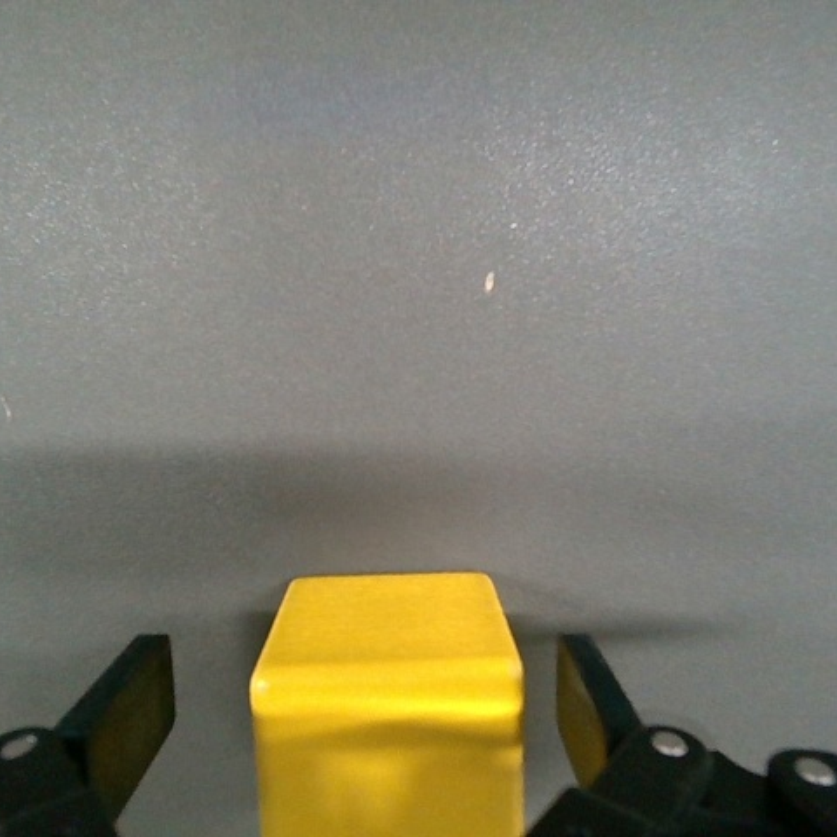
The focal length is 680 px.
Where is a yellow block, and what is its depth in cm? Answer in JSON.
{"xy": [387, 675], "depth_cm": 11.9}
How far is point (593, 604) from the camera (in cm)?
16.8
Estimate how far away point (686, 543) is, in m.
0.167
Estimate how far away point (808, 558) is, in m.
0.168
